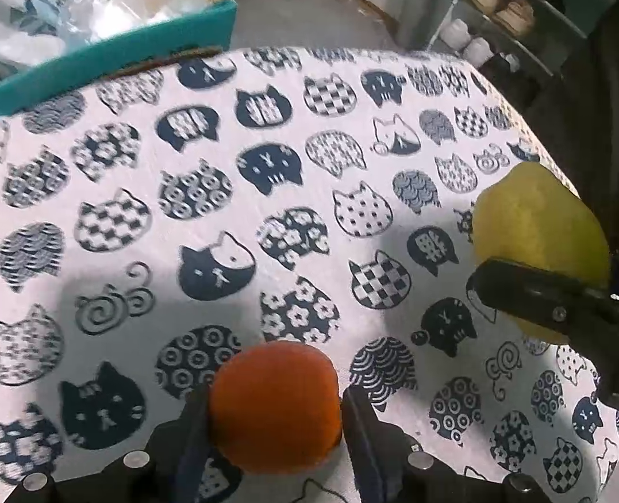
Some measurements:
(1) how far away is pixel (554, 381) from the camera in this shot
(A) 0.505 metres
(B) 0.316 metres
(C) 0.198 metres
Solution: C
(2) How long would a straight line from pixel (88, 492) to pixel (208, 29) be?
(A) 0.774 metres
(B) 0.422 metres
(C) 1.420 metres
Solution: B
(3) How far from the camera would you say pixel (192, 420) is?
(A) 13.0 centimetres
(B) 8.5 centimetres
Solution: B
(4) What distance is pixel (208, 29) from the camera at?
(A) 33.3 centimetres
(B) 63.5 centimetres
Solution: A
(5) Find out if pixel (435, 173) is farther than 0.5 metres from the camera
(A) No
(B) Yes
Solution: A
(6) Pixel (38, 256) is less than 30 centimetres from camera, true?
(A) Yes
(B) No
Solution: A
